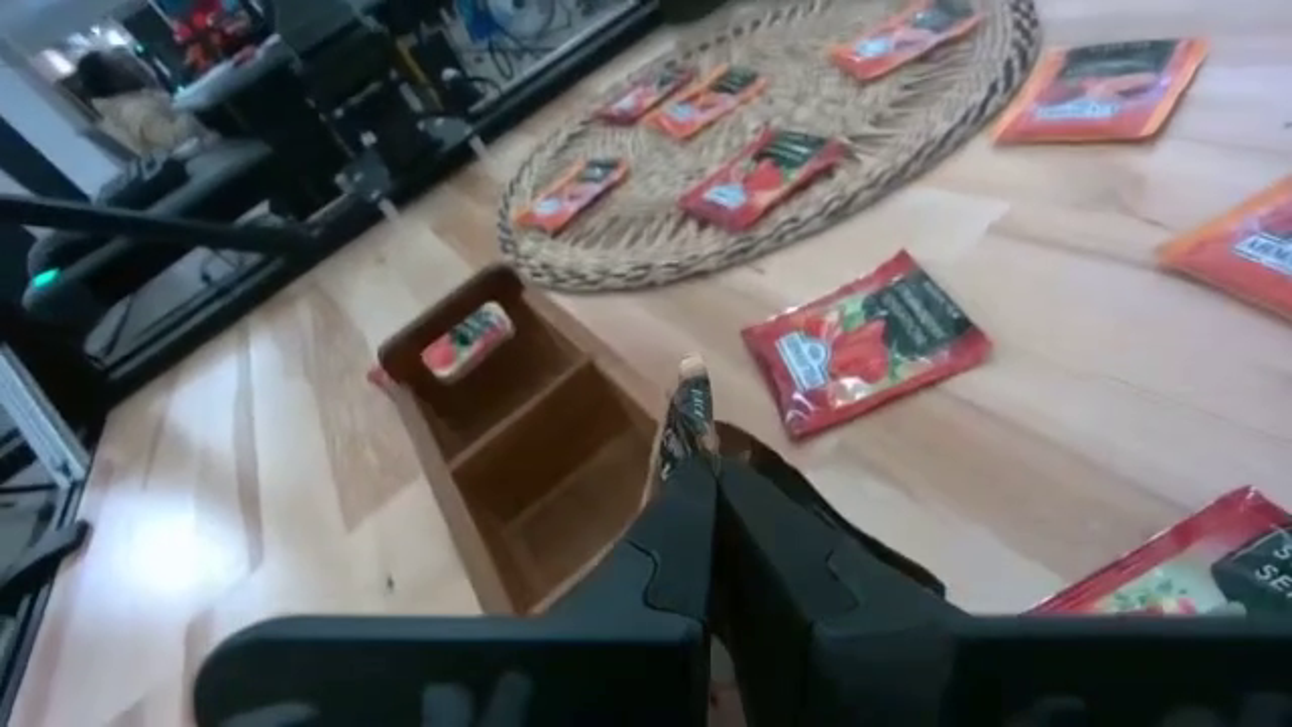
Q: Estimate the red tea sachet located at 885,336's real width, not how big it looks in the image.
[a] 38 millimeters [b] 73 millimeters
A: b
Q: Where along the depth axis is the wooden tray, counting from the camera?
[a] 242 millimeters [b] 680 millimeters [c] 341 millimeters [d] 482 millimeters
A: a
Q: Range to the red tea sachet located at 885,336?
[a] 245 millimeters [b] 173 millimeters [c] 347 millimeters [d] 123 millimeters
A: a
